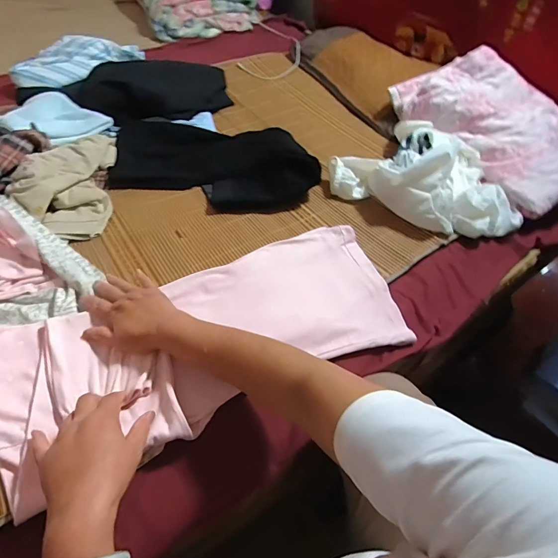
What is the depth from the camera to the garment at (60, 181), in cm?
69.6
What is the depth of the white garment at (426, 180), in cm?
76.1
